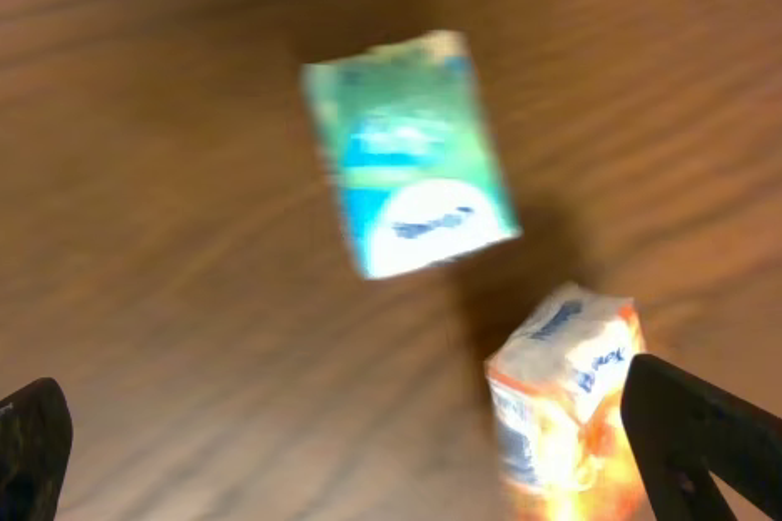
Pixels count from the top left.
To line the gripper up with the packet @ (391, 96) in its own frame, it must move 34 millimeters up.
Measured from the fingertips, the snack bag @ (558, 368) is 112 millimeters away.
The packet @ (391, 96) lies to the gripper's right.
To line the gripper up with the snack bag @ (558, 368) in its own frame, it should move 74 millimeters right and 47 millimeters down.
